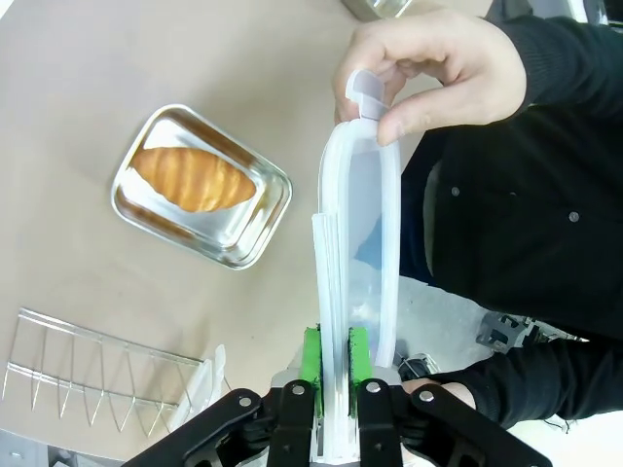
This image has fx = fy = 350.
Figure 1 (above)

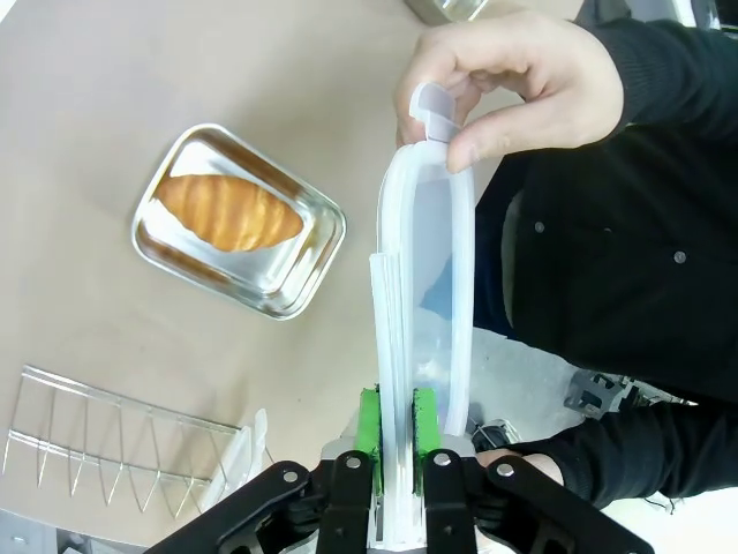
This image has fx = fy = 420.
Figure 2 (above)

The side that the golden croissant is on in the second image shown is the left.
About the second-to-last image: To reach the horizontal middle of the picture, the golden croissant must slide right.
